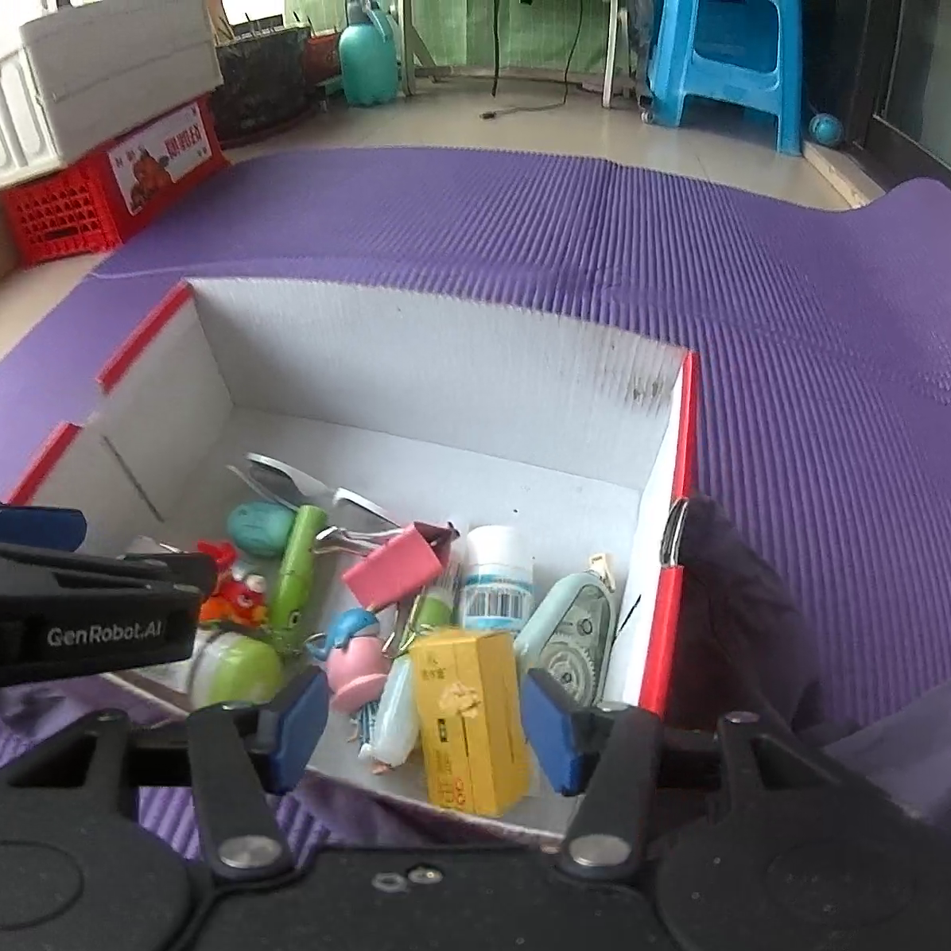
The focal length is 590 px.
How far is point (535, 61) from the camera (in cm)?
114.2
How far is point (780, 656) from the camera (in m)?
0.255
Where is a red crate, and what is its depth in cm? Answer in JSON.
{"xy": [88, 206], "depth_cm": 63.6}
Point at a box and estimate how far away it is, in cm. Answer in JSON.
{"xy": [437, 407], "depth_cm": 32.9}
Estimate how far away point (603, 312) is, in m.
0.477
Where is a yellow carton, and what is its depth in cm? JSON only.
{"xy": [463, 673], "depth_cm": 21.8}
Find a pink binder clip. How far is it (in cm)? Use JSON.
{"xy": [397, 568], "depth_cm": 26.8}
